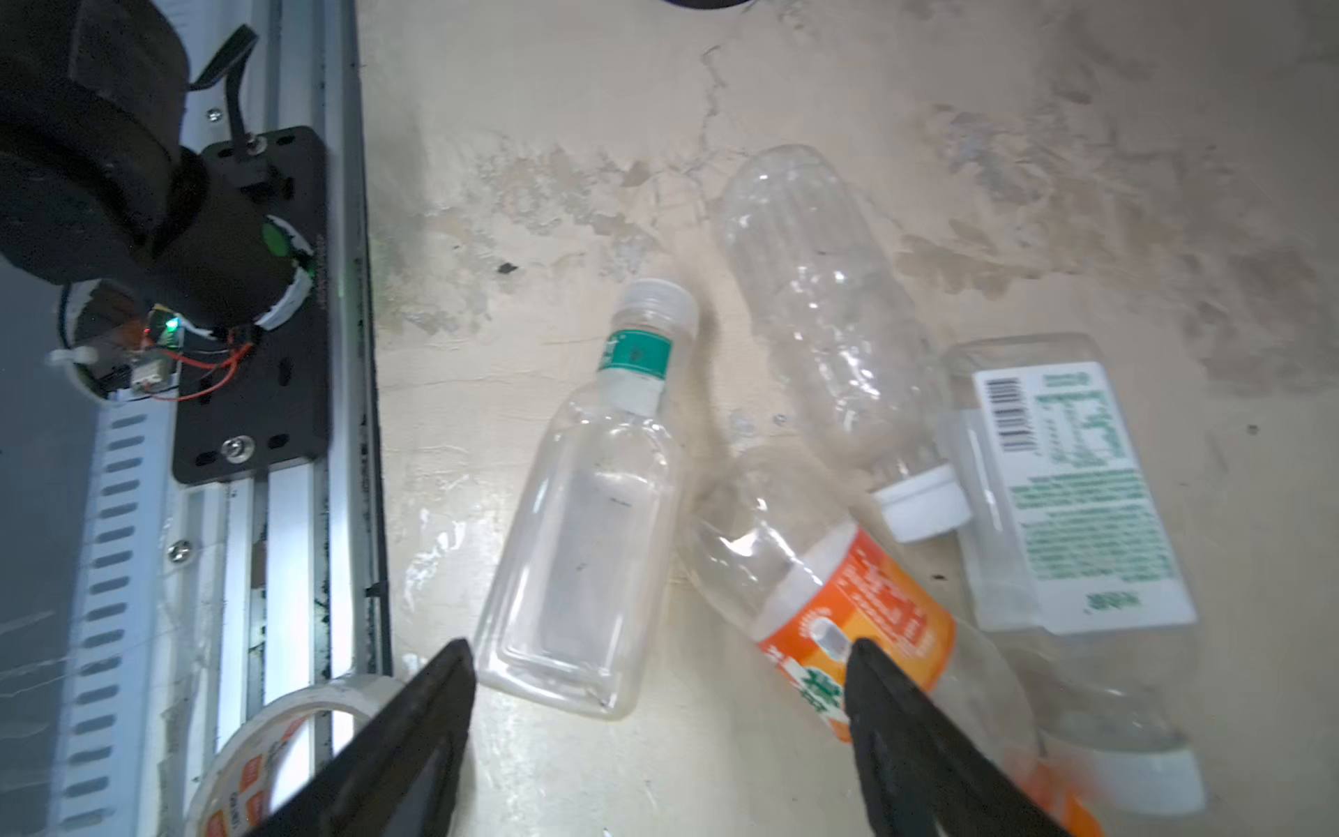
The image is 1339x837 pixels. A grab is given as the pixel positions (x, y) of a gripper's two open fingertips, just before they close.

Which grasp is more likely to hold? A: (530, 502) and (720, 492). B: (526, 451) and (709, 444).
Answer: B

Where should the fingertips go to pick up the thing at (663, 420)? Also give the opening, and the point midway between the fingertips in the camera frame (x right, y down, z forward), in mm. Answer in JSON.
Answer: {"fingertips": [[527, 458], [686, 602]], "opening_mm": 83, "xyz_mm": [-23, 42, 186]}

